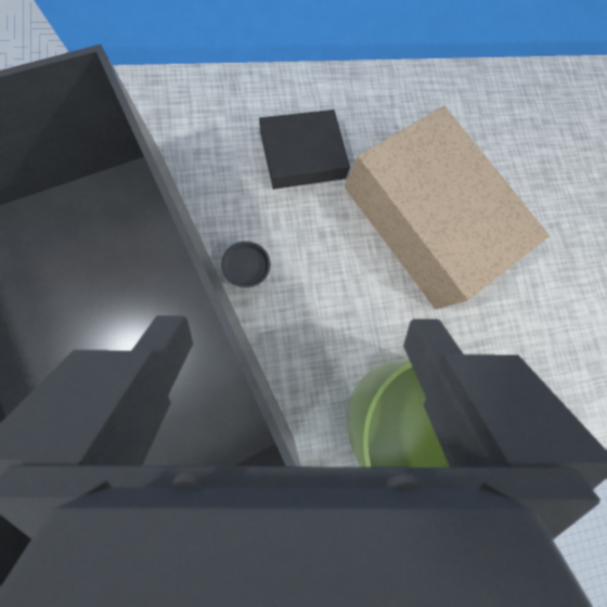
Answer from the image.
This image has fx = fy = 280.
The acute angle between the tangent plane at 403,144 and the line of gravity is 90°.
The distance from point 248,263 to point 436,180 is 250 millimeters.
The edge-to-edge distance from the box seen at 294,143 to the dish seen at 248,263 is 83 millimeters.
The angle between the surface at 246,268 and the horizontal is 0°.
